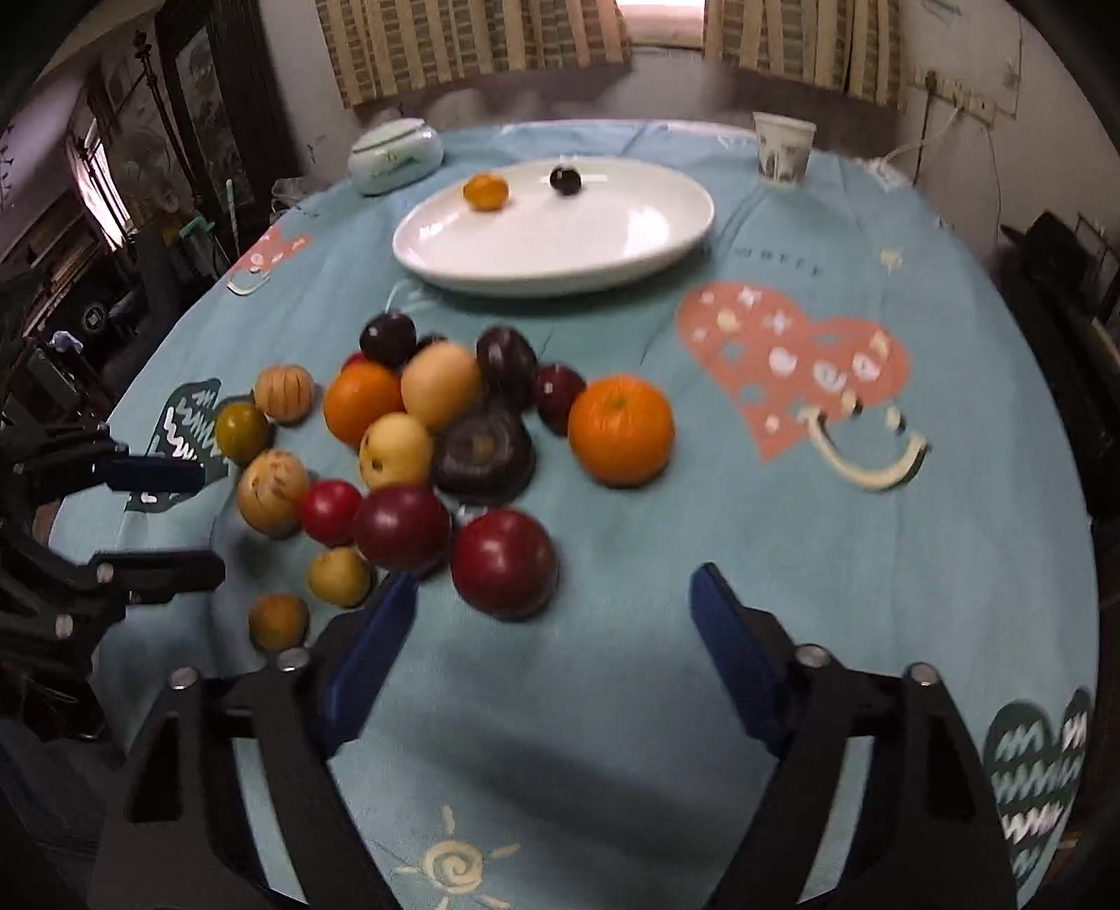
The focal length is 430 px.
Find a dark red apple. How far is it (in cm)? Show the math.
Location: (503, 557)
Endpoints: (504, 509), (504, 619)
Apparent size = 619 - 509 = 110 px
Physical size ≈ 3.9 cm
Distance from the camera = focal length · physical size / apparent size = 430 · 3.9 / 110 = 15.2 cm
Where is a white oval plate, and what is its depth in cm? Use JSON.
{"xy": [635, 216], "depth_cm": 31.7}
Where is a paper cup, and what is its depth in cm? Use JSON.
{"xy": [783, 137], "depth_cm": 30.2}
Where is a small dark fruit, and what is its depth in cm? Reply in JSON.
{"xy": [390, 333], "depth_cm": 20.3}
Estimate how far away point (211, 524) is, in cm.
20.2
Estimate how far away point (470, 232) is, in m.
0.337
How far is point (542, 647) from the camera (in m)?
0.153
